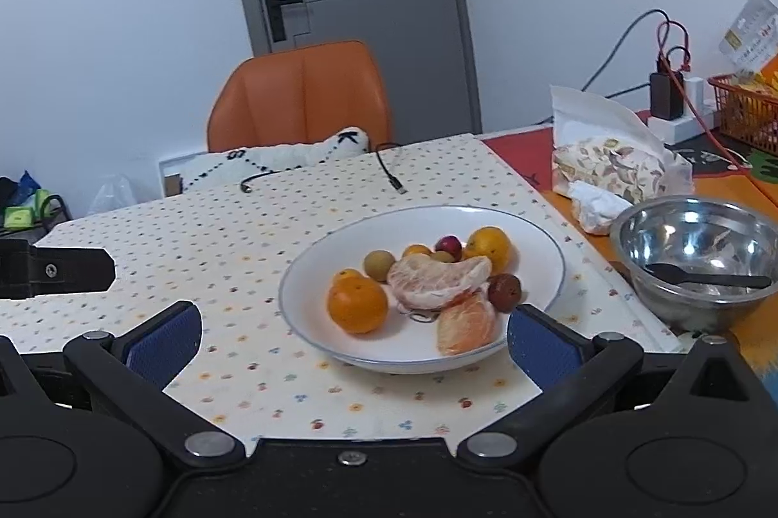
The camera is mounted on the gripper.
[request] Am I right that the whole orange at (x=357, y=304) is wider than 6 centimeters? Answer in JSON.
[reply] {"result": false}
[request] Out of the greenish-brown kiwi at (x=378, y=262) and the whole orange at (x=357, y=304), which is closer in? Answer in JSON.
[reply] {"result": "whole orange"}
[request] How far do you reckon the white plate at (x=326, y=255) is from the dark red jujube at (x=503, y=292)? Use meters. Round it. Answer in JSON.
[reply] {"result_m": 0.15}
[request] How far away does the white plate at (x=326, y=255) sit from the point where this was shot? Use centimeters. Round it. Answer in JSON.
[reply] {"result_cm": 40}
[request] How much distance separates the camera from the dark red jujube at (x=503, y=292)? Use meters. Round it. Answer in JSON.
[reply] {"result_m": 0.32}
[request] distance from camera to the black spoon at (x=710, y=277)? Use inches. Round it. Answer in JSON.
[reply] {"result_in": 11}
